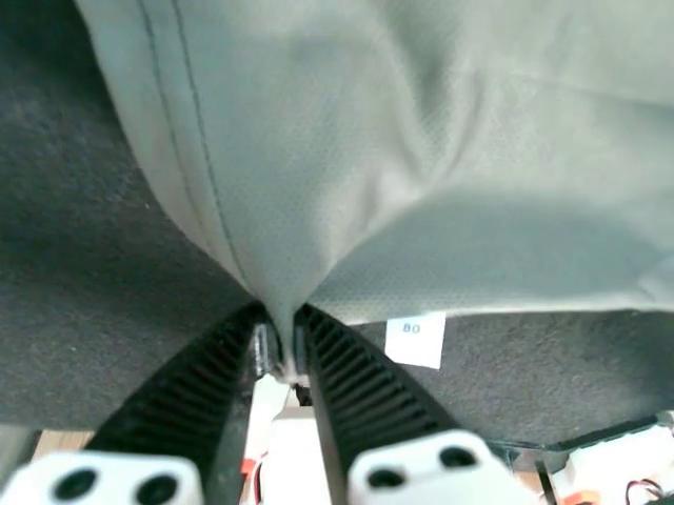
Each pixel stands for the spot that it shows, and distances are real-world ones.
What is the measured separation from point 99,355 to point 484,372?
0.527ft

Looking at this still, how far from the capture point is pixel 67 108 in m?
0.129

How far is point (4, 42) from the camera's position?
11.7 centimetres

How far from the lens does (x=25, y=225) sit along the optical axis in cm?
14.8

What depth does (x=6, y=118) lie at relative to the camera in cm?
12.8

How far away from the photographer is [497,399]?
8.86 inches

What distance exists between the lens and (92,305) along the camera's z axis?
0.559 feet

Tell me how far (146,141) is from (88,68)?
24mm

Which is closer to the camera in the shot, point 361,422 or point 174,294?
point 361,422

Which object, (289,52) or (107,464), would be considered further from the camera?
(289,52)

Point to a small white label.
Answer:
(413, 339)

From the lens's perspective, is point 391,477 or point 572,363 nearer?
point 391,477

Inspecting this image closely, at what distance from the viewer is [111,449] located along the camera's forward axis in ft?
0.253

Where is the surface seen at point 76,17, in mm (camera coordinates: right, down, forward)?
(-63, -57, 116)

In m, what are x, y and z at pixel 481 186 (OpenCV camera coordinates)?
(0.043, -0.019, 0.139)

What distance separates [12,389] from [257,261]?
0.137 metres

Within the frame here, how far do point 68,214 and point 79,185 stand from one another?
0.037ft

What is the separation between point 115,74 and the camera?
0.112 meters
